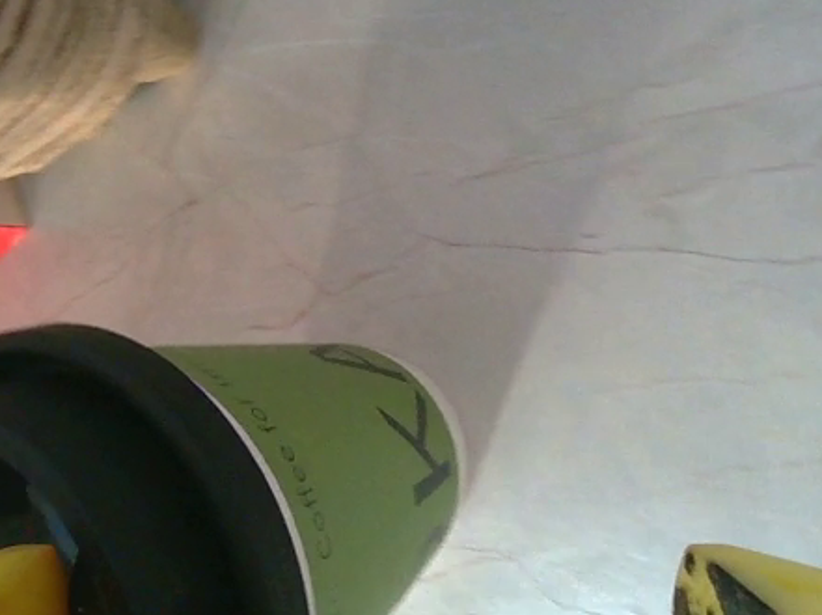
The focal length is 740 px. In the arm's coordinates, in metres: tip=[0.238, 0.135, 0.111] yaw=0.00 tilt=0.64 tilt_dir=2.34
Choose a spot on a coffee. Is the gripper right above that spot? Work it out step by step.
Coffee: pixel (332, 474)
Going straight down, the gripper lands at: (561, 439)
Offset right in the picture ≈ -0.016 m
Offset up in the picture ≈ 0.008 m (measured parallel to the ground, though from here the point appears below the landing spot)
Picture right, in the arm's axes = (cos(yaw), sin(yaw)) = (cos(0.00), sin(0.00)) = (1.000, 0.000)
Picture up, in the arm's axes = (-sin(yaw), cos(yaw)) = (0.000, 1.000)
Move = offset right * picture right + offset up * picture up = -0.016 * (1.000, 0.000) + 0.008 * (0.000, 1.000) = (-0.016, 0.008) m
Target = tip + move = (0.238, 0.135) + (-0.016, 0.008) = (0.222, 0.143) m
Length of the move = sqrt((-0.016)^2 + 0.008^2) = 0.018 m
Lined up (within 0.02 m)? 0.018 < 0.02, so yes
